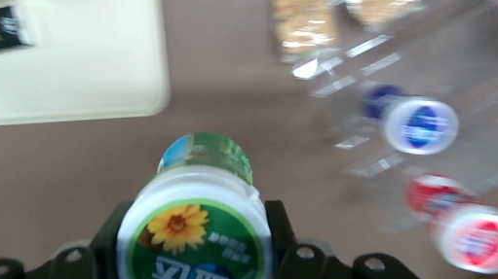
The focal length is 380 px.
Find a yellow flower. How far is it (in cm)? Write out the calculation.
Pixel: (177, 226)
Edge pixels: (153, 236), (207, 222)
Span in pixels = sqrt((207 - 153)^2 + (236 - 222)^2) = 56 px
Real span: about 1.8 cm
Distance = focal length * real span / span in pixels = 380 * 1.8 / 56 = 12.2 cm
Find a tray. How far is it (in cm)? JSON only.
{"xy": [95, 63], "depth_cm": 51.4}
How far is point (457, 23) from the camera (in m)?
0.498
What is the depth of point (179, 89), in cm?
52.2
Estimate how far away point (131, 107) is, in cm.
52.6
